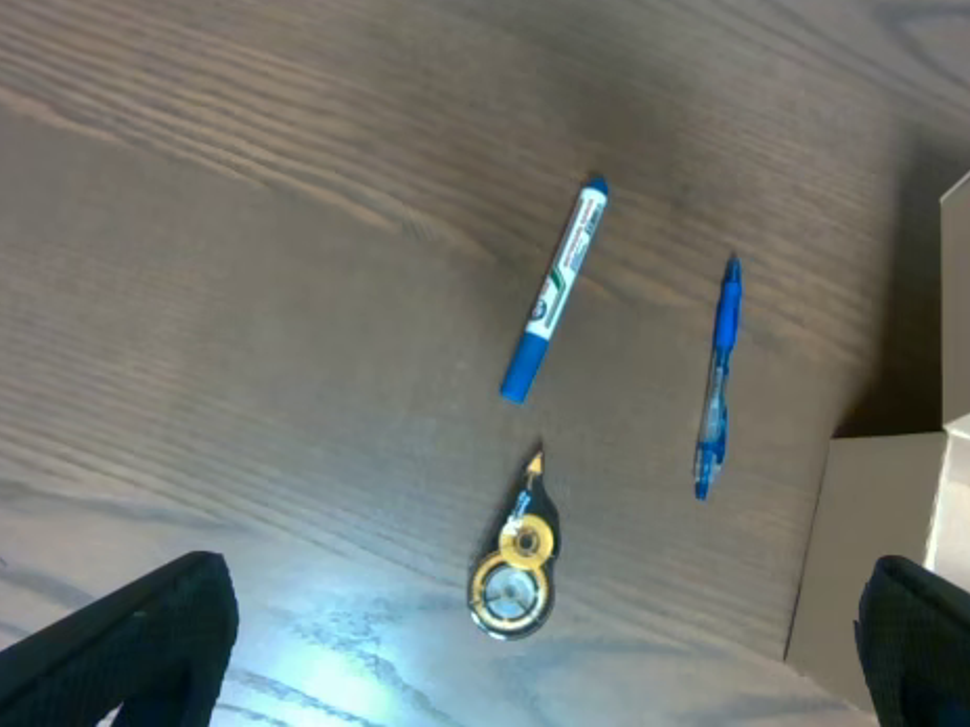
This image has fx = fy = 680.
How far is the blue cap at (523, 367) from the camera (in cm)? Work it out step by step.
Real size: about 3.7 cm
Endpoints: (510, 398), (537, 336)
Size in the image = sqrt((537 - 510)^2 + (398 - 336)^2) = 68 px
Distance from the camera = focal length * real size / size in the image = 680 * 3.7 / 68 = 37.0 cm
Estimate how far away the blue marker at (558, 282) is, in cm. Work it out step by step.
Real size: about 13.9 cm
Endpoints: (511, 399), (601, 179)
Size in the image = sqrt((601 - 511)^2 + (399 - 179)^2) = 238 px
Distance from the camera = focal length * real size / size in the image = 680 * 13.9 / 238 = 39.7 cm
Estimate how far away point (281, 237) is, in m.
0.38
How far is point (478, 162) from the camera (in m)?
0.41
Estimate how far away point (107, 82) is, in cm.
38.5
